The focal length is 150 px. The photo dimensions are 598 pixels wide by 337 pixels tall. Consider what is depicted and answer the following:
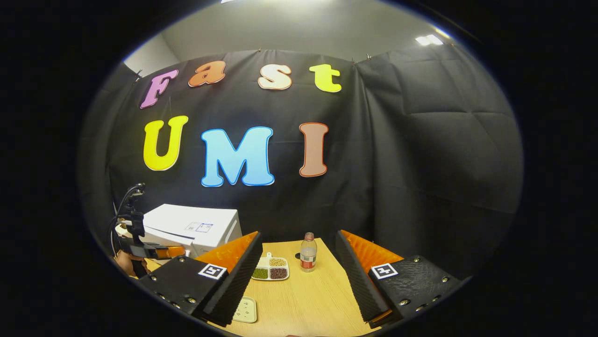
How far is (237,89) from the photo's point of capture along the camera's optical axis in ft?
2.030

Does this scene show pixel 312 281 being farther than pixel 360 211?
No

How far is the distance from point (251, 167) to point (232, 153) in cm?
11.7

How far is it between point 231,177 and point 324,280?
645 millimetres

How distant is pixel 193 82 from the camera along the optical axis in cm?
52.4

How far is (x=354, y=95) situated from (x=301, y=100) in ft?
1.108

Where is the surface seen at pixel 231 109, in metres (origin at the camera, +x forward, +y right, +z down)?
(0.628, -0.336, -0.350)

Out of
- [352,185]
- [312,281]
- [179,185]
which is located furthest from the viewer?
[352,185]

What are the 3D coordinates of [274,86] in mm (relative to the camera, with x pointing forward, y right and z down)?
(658, -135, -505)

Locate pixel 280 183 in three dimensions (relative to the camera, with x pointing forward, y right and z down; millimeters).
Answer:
(730, -95, 65)

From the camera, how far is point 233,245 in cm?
10.5

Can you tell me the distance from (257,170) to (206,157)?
0.862ft

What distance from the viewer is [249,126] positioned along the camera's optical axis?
2.181 ft

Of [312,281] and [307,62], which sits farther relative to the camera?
[307,62]

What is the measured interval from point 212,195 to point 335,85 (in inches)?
37.82

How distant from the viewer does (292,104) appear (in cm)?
69.8

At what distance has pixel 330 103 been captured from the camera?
0.740 m

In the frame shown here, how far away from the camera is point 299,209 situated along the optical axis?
76.9cm

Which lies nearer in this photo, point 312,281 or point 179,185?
point 312,281

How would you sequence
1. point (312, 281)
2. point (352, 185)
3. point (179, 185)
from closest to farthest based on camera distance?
point (312, 281), point (179, 185), point (352, 185)

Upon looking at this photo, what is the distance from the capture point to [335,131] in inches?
30.29

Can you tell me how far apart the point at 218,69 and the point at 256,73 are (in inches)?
9.66

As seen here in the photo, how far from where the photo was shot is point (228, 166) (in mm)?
648
